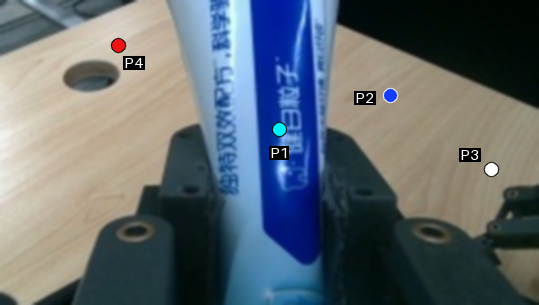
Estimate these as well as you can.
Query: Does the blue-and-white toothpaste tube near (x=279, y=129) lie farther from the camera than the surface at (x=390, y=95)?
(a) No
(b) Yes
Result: a
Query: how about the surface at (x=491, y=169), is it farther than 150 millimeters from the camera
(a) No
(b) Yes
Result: b
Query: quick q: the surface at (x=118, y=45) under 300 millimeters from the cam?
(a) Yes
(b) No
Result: b
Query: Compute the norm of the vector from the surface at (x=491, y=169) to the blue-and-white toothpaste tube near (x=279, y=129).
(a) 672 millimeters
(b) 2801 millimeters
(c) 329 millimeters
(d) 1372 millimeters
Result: c
